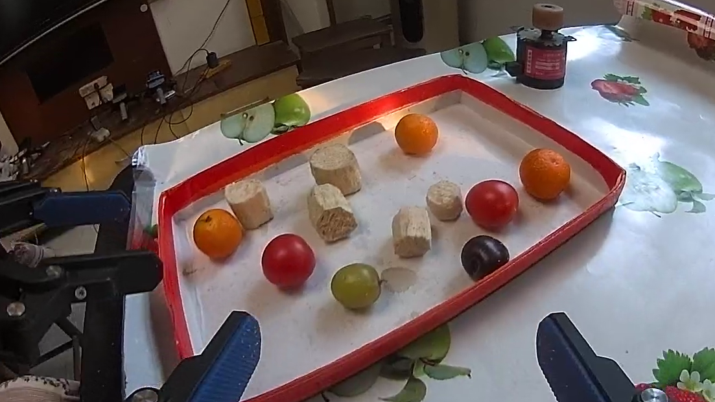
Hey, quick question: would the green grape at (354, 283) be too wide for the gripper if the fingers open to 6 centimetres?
Nope
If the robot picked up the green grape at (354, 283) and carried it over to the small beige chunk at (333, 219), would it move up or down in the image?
up
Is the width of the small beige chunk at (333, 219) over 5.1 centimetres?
Nope
